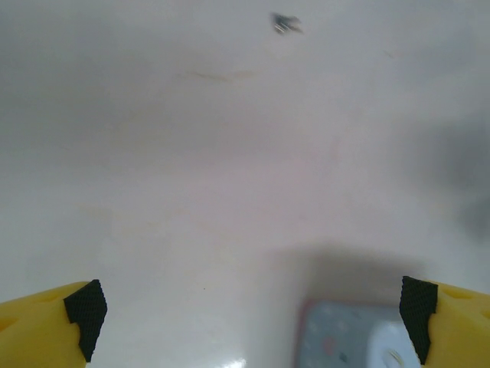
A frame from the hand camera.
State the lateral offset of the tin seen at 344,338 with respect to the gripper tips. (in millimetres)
67 millimetres to the right.
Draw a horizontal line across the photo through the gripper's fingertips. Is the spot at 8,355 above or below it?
Below.
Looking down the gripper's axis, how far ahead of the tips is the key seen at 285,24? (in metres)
Roughly 0.253 metres.
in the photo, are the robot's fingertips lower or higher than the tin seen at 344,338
Higher.
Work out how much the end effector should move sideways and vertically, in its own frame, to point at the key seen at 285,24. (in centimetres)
3.4 centimetres to the right; 7.9 centimetres up.
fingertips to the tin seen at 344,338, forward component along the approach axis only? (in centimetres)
Roughly 7.0 centimetres.
